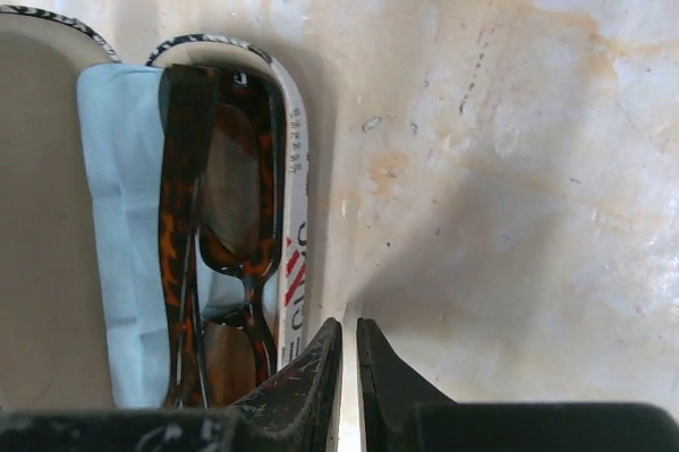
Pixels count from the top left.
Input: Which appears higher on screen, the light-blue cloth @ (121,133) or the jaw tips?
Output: the light-blue cloth @ (121,133)
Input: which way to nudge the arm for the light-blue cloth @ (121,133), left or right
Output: left
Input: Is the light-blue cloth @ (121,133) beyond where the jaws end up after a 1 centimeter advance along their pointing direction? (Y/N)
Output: Y
